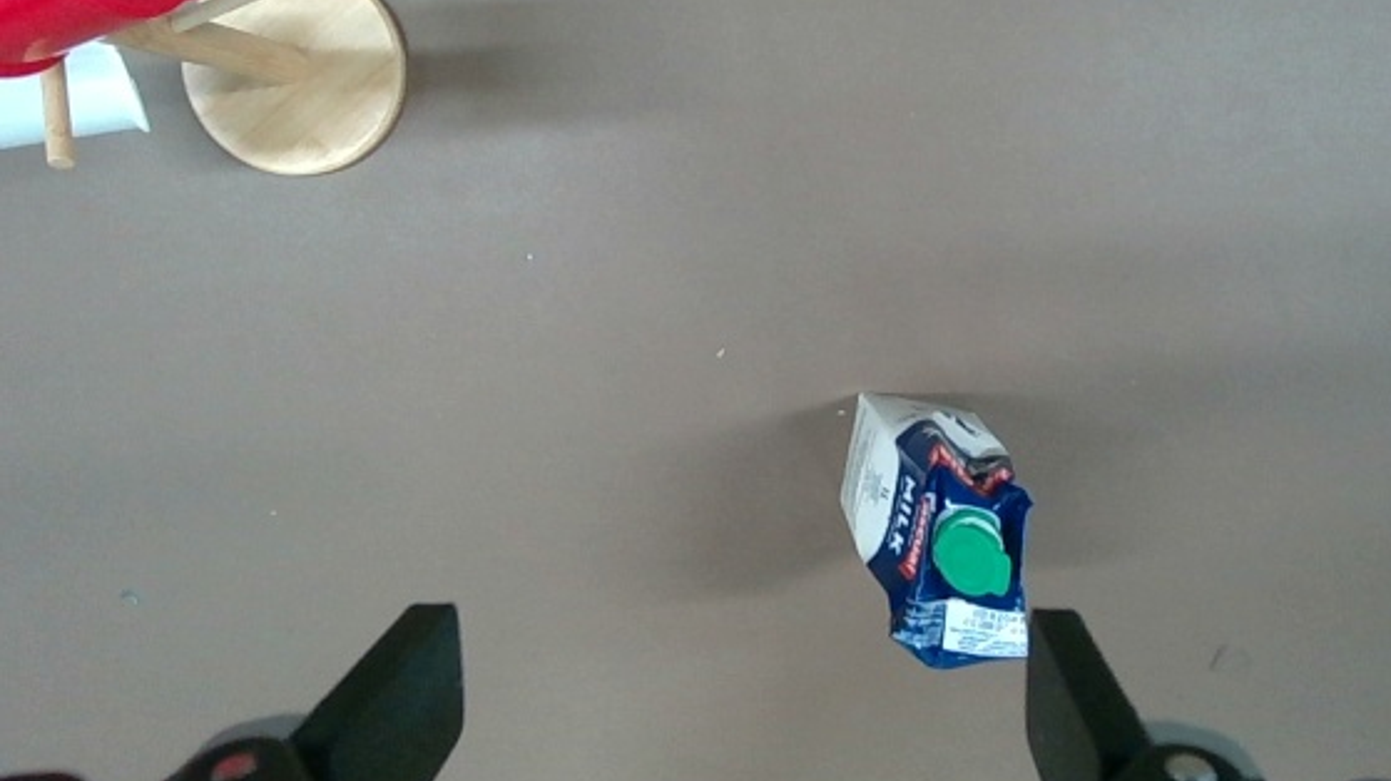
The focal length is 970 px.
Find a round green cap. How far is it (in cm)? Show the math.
Location: (971, 558)
Edge pixels: (955, 510), (982, 595)
Size in pixels = √((982 - 955)² + (595 - 510)²) = 89 px
True size ≈ 3.7 cm
Depth = focal length × true size / size in pixels = 970 × 3.7 / 89 = 40.3 cm
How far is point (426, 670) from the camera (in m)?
0.137
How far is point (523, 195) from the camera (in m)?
0.580
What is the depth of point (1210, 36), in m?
0.585
